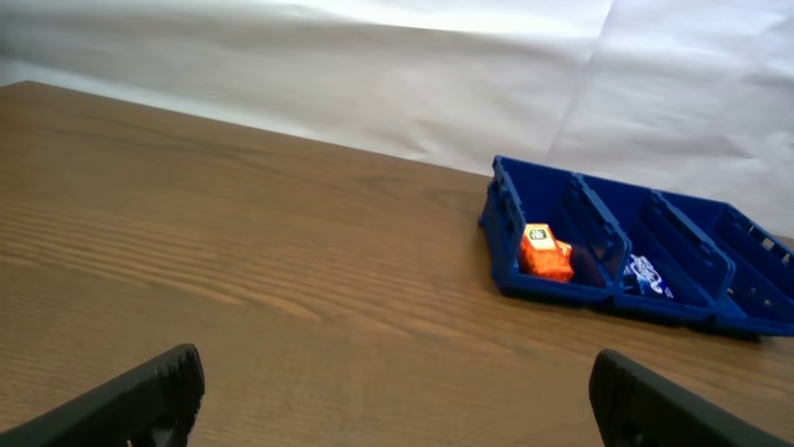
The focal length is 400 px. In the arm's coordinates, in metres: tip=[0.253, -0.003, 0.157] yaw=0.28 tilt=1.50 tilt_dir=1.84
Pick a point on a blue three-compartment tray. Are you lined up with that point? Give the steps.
Blue three-compartment tray: at (717, 258)
Going straight down, the gripper lands: below the picture
Gap right in the picture ≈ 0.309 m
Gap up in the picture ≈ 0.254 m
Picture right, in the arm's axes = (cos(yaw), sin(yaw)) = (cos(0.28), sin(0.28)) = (0.961, 0.276)
Picture up, in the arm's axes = (-sin(yaw), cos(yaw)) = (-0.276, 0.961)
Move = gap right × picture right + gap up × picture up = 0.309 × (0.961, 0.276) + 0.254 × (-0.276, 0.961) = (0.227, 0.329) m
New position = tip + move = (0.253, -0.003) + (0.227, 0.329) = (0.480, 0.326) m
Length of the move = √(0.227² + 0.329²) = 0.400 m
Lined up (within 0.02 m)? 0.400 ≥ 0.02, so no
